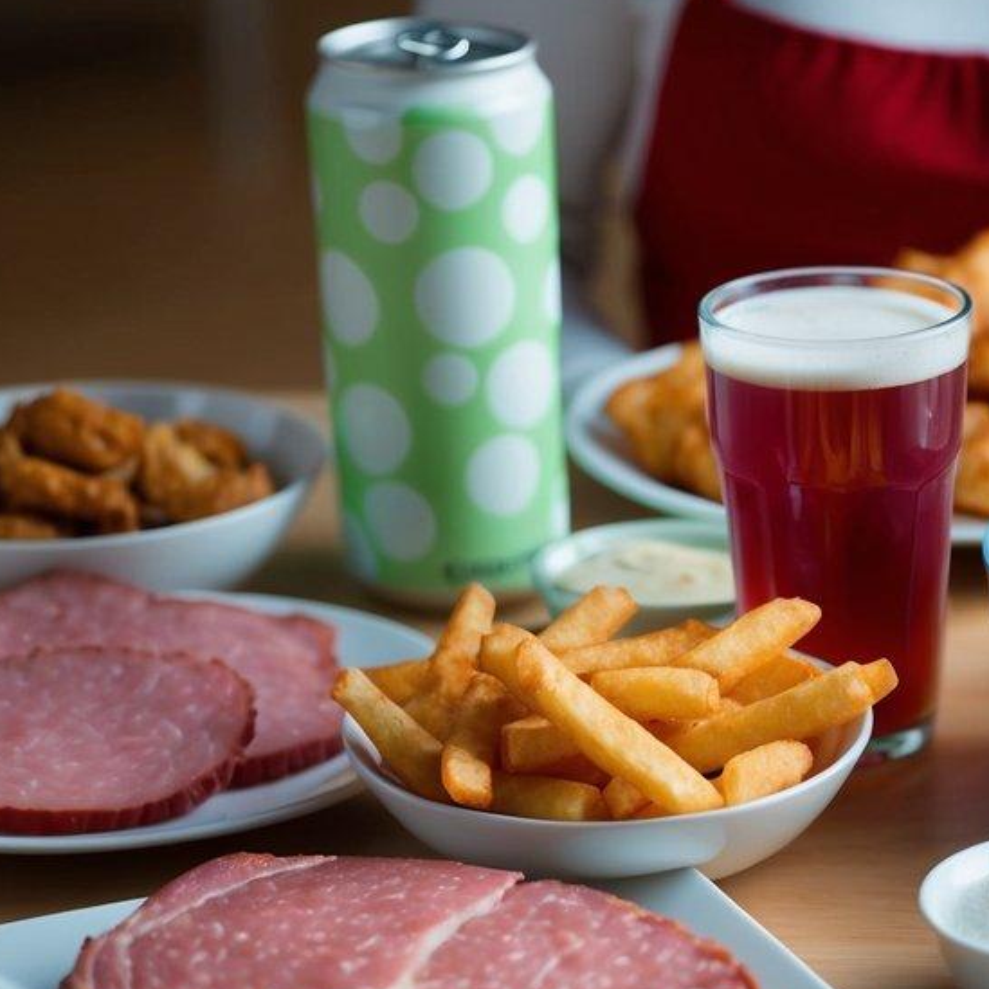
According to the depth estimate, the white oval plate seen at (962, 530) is 118.1 cm from the camera.
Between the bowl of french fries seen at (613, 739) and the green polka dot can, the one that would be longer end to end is the green polka dot can.
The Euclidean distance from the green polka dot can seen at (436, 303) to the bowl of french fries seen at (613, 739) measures 23.9 cm.
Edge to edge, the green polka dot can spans 7.1 cm.
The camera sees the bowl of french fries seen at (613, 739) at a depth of 93.4 cm.
